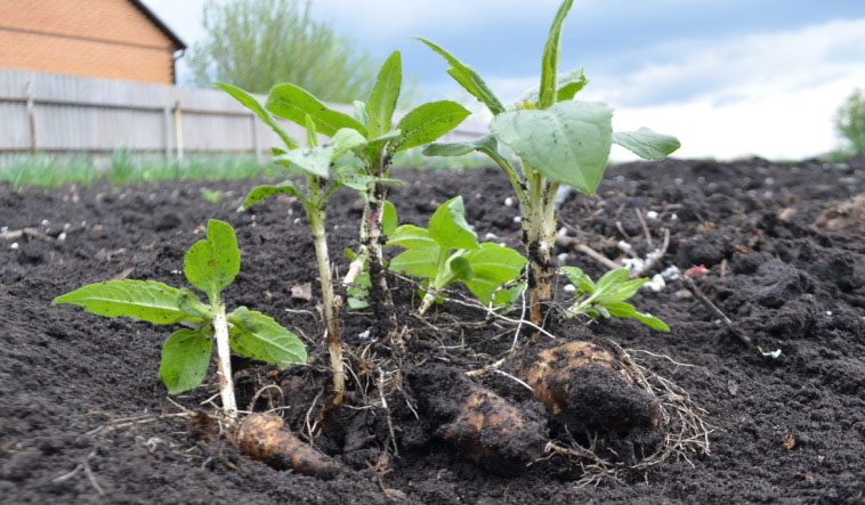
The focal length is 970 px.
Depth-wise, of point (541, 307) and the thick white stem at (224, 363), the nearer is the thick white stem at (224, 363).
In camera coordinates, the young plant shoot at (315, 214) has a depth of 42.0 cm.
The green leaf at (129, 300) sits 43.4 cm from the camera.
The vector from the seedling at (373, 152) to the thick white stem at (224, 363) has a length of 11.8 cm.
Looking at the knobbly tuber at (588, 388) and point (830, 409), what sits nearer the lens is the knobbly tuber at (588, 388).
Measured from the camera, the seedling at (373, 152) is 44.6 cm away.
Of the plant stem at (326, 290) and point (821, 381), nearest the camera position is the plant stem at (326, 290).
